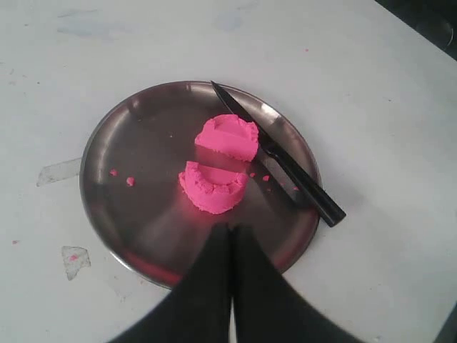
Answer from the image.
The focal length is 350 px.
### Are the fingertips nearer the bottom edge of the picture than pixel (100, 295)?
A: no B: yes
A

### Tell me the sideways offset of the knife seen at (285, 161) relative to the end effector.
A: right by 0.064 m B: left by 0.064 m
A

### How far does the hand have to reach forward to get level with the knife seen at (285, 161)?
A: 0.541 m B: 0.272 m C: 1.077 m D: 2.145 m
B

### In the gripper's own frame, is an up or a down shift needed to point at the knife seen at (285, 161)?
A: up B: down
B

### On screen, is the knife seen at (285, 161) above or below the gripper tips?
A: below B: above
B

